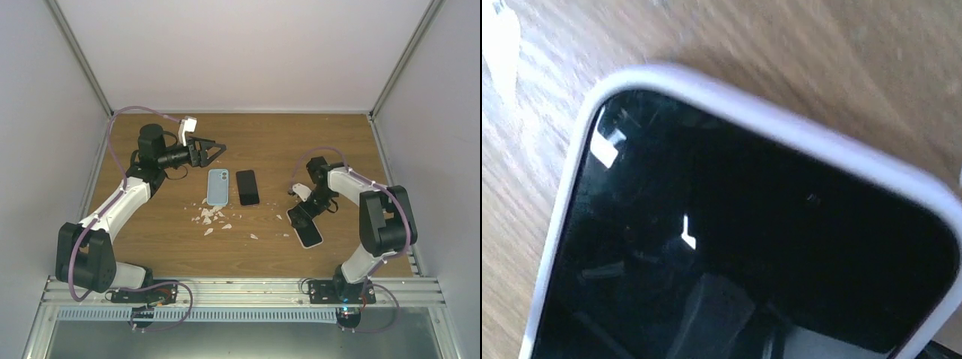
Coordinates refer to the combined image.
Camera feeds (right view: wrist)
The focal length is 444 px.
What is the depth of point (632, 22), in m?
0.083
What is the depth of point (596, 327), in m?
0.102
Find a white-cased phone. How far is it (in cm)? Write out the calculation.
Pixel: (749, 310)
Endpoints: (541, 262), (919, 353)
Size in the image = √((919 − 541)² + (353 − 262)²) = 389 px
Physical size ≈ 8.1 cm
Depth = focal length × physical size ÷ size in the image = 444 × 8.1 ÷ 389 = 9.2 cm
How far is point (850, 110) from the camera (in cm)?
7.9
